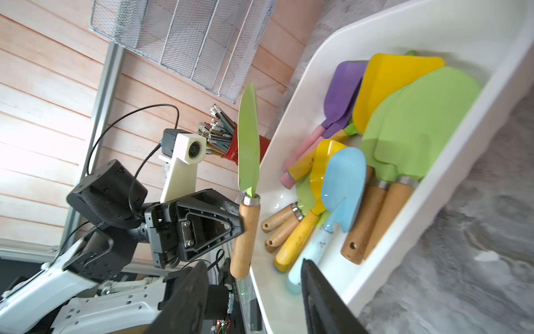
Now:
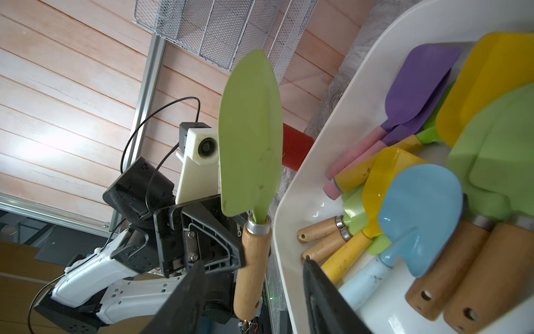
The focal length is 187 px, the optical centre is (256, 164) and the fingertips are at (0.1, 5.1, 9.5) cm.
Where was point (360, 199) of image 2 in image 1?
[308, 184]
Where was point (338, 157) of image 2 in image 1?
[290, 153]
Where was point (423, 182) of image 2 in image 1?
[344, 160]
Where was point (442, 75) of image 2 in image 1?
[357, 83]
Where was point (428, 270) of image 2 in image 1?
[352, 225]
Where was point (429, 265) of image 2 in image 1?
[351, 221]
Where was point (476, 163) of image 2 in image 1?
[378, 144]
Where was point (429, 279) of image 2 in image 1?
[354, 233]
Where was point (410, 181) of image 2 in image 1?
[338, 162]
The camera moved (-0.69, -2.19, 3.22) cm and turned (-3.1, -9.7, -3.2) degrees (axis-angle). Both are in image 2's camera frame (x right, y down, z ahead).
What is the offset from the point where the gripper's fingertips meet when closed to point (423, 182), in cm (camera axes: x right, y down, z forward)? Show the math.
Same point in image 1: (344, 160)
Lens distortion: small
With the camera's turn undone = (344, 160) rotated by (3.1, 9.7, 3.2) degrees = (387, 155)
Disparity in x = 387 - 423 = -36 px
Pixels from centre = 387 - 256 = 131 px
Depth = (focal length × move right - pixels from centre × move ahead) / disparity = (187 × (-0.69) - 131 × 3.22) / (-36) = (-129.03 - 421.82) / (-36) = -550.85 / (-36) = 15.3 cm
Right of the camera ≈ 13.8 cm
Down from the camera ≈ 1.3 cm
From the fingertips = (right, down, depth) - fingertips = (13.8, 1.3, 15.3) - (0.1, 5.1, 9.5) = (13.7, -3.8, 5.8) cm
Between the fingers? no
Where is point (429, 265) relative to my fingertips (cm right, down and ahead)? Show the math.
Same point in image 1: (351, 221)
Lens distortion: small
With the camera's turn undone = (351, 221) rotated by (3.1, 9.7, 3.2) degrees = (389, 222)
Disparity in y = 222 - 265 = -43 px
Pixels from centre = 222 - 164 = 58 px
Depth = (focal length × move down - pixels from centre × move ahead) / disparity = (187 × (-2.19) - 58 × 3.22) / (-43) = (-409.53 - 186.76) / (-43) = -596.29 / (-43) = 13.9 cm
Right of the camera ≈ 12.9 cm
Down from the camera ≈ 7.0 cm
From the fingertips = (right, down, depth) - fingertips = (12.9, 7.0, 13.9) - (0.1, 5.1, 9.5) = (12.8, 1.9, 4.4) cm
Between the fingers? no
